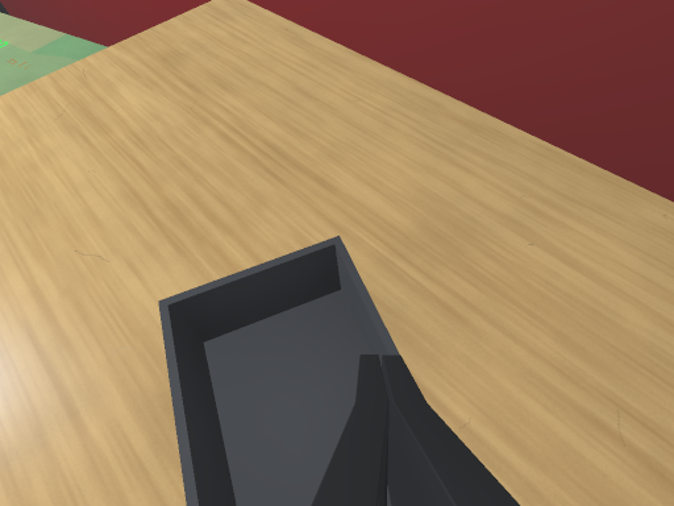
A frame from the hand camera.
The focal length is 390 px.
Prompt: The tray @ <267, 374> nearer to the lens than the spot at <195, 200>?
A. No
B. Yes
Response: B

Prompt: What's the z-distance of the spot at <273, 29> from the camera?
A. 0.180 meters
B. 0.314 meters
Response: B

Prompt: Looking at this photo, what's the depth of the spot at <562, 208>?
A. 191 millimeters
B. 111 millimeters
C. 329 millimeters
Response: A

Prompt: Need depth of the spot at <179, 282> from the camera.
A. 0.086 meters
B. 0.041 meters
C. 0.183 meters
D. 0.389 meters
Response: C

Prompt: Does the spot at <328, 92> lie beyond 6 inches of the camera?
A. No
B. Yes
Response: B

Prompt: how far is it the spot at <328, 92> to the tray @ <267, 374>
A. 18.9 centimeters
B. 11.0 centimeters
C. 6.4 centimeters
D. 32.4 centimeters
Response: A

